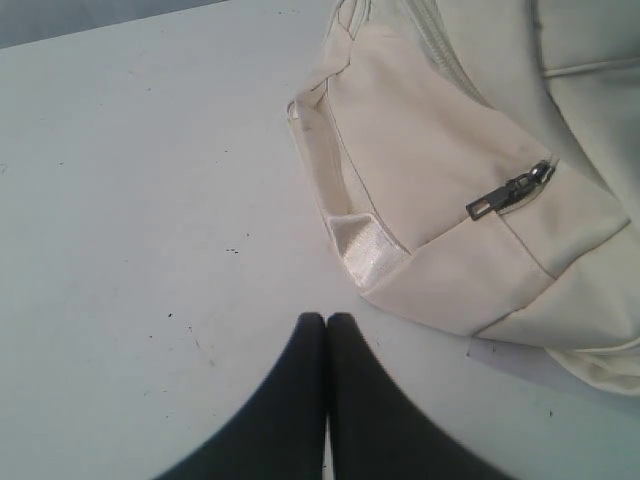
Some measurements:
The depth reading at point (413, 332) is 27 centimeters.
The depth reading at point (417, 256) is 25 centimeters.
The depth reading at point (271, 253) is 33 centimeters.
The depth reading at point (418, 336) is 27 centimeters.
